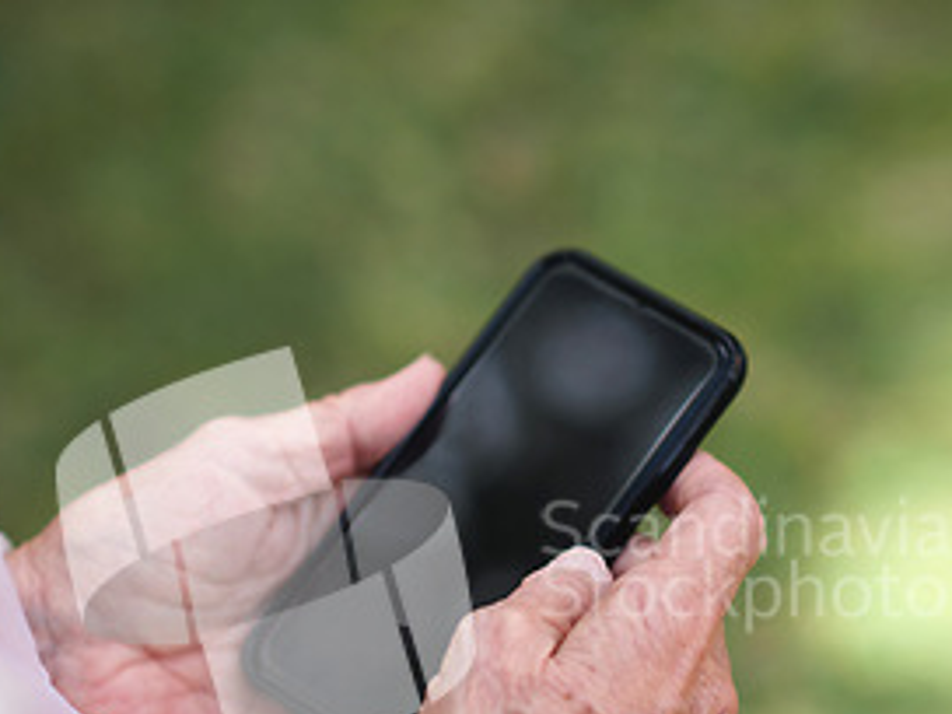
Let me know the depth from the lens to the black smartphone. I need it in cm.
50.3 centimetres
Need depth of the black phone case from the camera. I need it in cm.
48.7 centimetres
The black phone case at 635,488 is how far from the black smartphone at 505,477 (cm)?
3.4 centimetres
